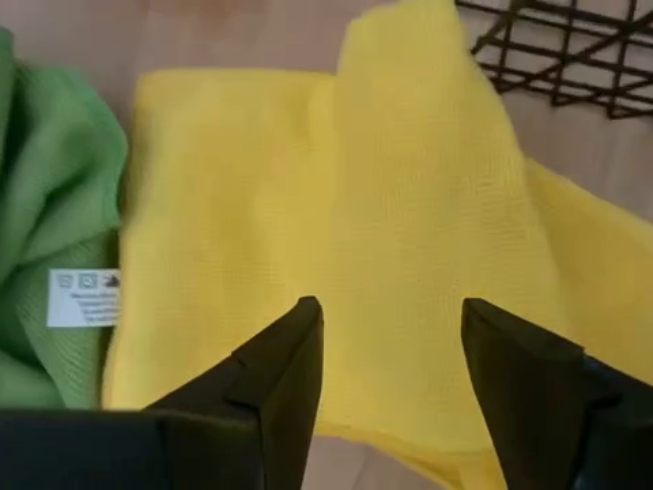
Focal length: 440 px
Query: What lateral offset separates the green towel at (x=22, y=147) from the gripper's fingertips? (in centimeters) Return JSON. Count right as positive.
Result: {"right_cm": -11.7}
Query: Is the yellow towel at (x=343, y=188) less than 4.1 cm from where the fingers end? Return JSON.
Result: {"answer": false}
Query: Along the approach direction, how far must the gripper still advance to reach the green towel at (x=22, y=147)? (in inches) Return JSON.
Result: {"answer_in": 1.8}
